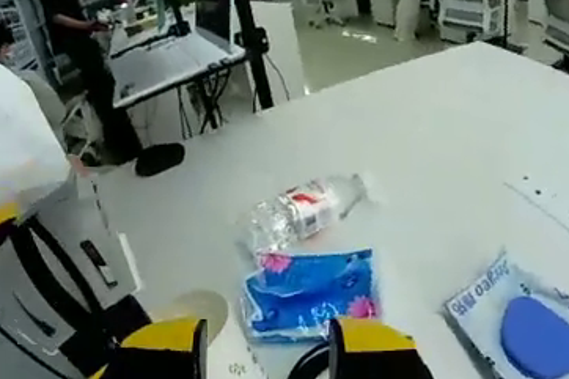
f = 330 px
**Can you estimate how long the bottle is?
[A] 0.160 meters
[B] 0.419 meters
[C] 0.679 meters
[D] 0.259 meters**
A

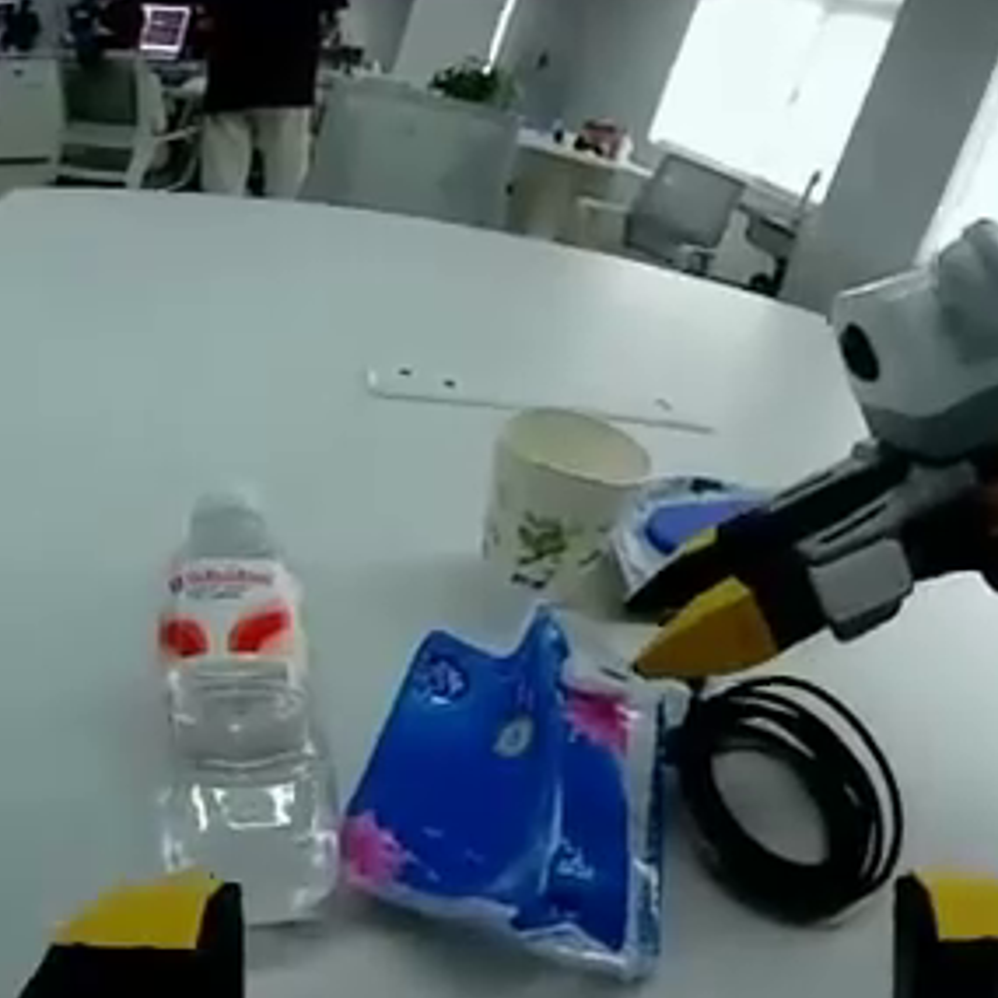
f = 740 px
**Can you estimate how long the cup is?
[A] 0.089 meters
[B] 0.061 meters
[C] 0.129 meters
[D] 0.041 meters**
A

